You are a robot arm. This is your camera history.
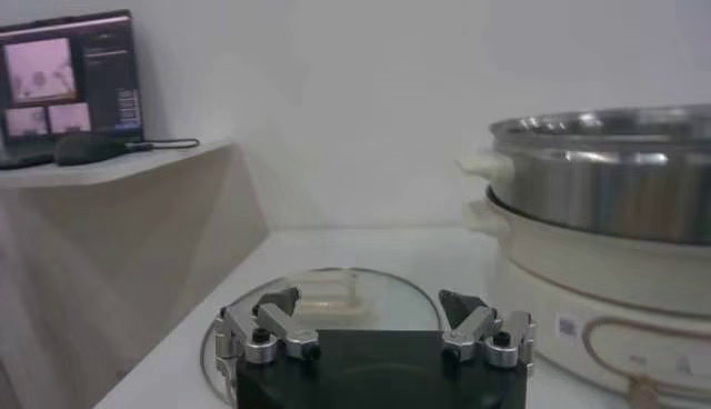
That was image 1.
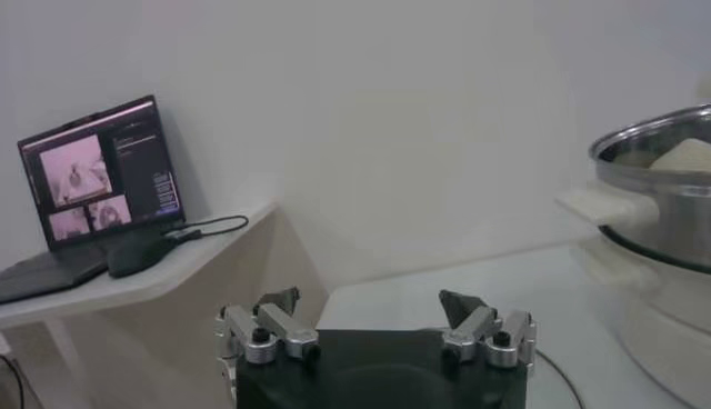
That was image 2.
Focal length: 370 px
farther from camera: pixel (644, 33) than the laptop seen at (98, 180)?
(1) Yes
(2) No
2
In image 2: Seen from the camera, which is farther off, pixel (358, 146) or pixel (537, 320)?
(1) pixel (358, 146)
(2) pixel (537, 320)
1
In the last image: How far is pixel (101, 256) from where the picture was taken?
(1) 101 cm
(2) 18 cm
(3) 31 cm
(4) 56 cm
4
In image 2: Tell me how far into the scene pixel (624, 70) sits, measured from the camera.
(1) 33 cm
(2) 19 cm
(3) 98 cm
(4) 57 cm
4
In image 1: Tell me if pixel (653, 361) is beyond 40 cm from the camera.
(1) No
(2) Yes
1
